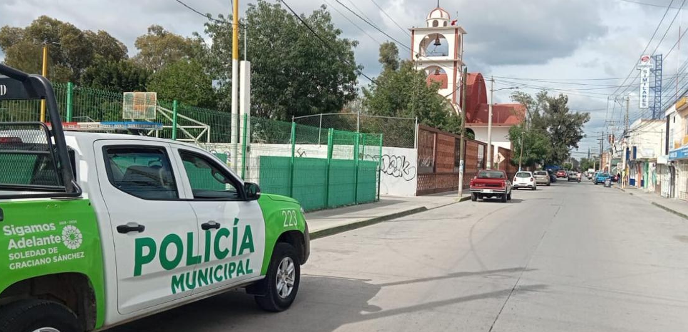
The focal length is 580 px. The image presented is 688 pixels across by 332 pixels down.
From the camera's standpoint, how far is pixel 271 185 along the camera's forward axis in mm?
14351

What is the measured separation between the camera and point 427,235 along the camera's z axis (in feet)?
45.5

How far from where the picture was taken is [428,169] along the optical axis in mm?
31632

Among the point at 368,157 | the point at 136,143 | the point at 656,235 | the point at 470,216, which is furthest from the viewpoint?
the point at 368,157

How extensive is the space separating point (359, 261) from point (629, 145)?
68846mm

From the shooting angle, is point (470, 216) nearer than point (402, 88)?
Yes

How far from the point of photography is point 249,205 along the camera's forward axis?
19.0 ft

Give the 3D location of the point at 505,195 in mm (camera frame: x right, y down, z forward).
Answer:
(8003, 1454, 28260)

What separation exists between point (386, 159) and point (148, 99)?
1792 cm

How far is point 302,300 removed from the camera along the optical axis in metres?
6.89

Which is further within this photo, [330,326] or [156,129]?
[156,129]

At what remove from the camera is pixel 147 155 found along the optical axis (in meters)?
4.92

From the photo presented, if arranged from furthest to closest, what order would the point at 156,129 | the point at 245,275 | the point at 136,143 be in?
the point at 156,129 > the point at 245,275 > the point at 136,143

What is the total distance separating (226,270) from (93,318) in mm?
1477

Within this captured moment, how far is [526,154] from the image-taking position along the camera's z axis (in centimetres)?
6943

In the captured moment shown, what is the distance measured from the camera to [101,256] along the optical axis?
4.01 metres

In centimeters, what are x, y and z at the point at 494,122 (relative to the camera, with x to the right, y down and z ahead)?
(1863, -545, 7103)

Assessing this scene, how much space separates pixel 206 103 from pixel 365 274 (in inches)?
1479

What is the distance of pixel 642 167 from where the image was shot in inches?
2406

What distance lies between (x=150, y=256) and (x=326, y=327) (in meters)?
2.08

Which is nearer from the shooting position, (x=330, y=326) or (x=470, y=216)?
(x=330, y=326)

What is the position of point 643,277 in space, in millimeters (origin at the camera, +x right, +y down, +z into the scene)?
(4703, 1743, 8930)

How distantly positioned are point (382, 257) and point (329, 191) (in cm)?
796
